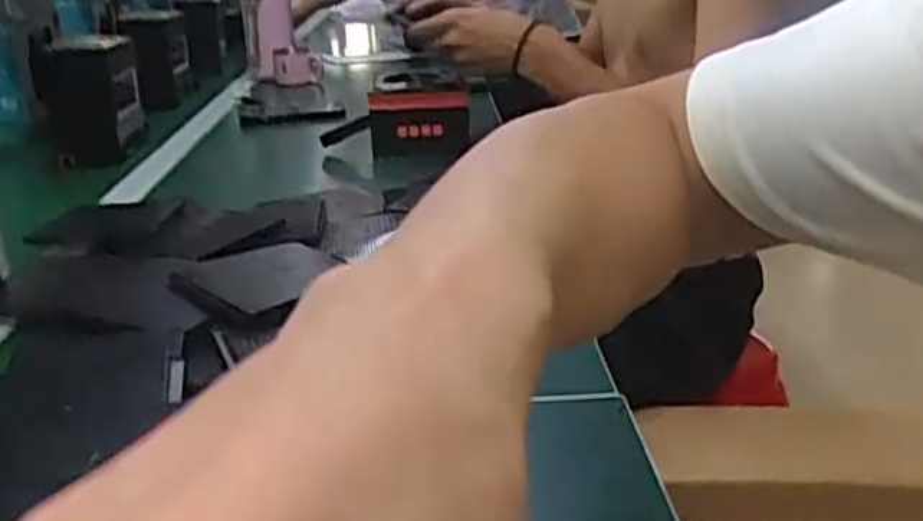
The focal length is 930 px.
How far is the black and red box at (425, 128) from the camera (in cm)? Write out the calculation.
Edge pixels: (369, 125), (469, 121)
True size ≈ 11.2 cm
Size in the image = √((469 - 369)² + (125 - 121)²) = 100 px
Distance = focal length × true size / size in the image = 930 × 11.2 / 100 = 104.2 cm
